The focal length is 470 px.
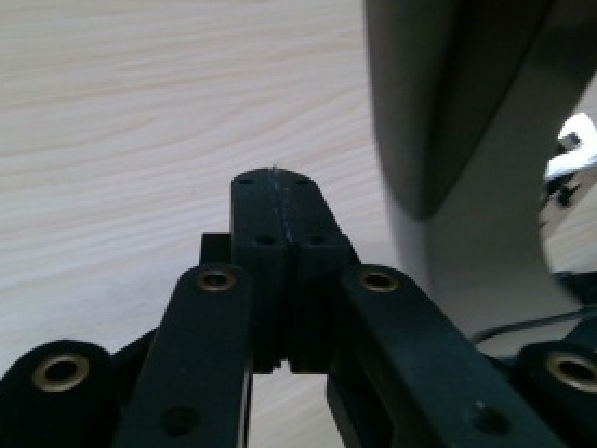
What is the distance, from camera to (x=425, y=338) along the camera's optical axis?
6.6 centimetres

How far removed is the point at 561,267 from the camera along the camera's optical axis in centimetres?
29.6

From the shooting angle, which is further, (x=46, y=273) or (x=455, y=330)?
(x=46, y=273)

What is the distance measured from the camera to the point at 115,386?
0.194ft

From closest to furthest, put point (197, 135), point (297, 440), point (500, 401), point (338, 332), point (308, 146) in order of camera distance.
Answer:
point (500, 401) < point (338, 332) < point (297, 440) < point (197, 135) < point (308, 146)

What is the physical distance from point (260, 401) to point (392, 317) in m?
0.15

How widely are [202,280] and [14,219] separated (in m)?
0.18

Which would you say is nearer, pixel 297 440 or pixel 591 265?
pixel 297 440

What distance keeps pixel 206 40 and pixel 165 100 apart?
73mm

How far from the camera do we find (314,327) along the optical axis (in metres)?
0.09

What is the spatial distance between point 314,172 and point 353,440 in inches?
8.58

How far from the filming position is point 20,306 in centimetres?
18.9

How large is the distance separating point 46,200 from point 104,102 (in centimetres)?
7.7

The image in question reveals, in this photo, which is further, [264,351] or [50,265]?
[50,265]

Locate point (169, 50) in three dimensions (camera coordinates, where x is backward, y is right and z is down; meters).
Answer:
(-0.308, -0.088, -0.119)

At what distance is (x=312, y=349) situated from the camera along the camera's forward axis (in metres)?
0.09

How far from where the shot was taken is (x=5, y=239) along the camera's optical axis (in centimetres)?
20.2

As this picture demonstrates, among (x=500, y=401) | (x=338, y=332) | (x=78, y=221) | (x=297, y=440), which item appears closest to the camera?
(x=500, y=401)

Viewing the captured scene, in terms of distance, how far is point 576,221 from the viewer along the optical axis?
324mm

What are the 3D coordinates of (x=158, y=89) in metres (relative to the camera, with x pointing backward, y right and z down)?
(-0.285, -0.088, -0.085)

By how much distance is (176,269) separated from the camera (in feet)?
0.73

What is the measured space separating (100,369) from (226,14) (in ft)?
1.13

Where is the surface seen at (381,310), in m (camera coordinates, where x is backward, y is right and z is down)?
(-0.072, 0.012, 0.013)
